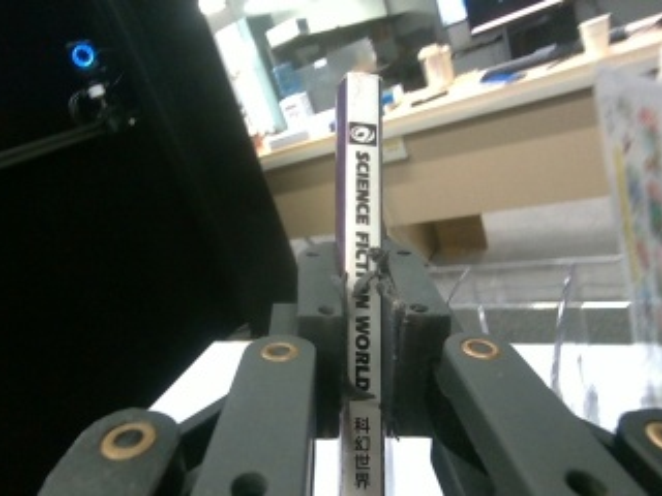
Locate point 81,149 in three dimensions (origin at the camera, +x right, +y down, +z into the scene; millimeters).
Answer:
(-744, -294, 1310)

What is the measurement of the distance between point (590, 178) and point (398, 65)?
3.46m

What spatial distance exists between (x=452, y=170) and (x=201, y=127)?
853 millimetres

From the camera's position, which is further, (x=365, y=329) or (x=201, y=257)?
(x=201, y=257)

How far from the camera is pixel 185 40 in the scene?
53.76 inches

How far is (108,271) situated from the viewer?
137.9cm

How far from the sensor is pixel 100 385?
1.34 metres

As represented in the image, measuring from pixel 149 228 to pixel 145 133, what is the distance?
317 mm

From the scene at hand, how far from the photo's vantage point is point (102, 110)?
4.351 feet

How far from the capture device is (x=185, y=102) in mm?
1447

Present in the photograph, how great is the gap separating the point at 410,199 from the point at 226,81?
2.499 feet

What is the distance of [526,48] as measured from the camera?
1710 millimetres

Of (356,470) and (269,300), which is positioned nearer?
(356,470)

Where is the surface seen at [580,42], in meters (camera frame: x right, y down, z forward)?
(0.794, -0.657, 1.457)

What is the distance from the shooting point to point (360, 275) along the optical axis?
9.0cm

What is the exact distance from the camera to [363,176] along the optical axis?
0.10 metres

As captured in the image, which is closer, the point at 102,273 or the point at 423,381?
the point at 423,381
